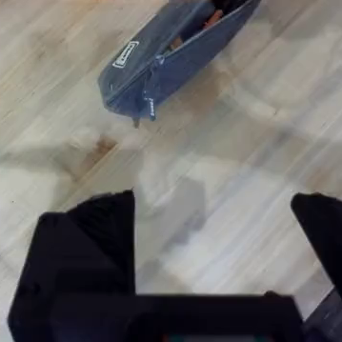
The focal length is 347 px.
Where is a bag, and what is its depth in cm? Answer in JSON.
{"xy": [167, 56], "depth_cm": 36.2}
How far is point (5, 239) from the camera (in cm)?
42.3
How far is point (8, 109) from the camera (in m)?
0.428
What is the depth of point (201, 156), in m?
0.466
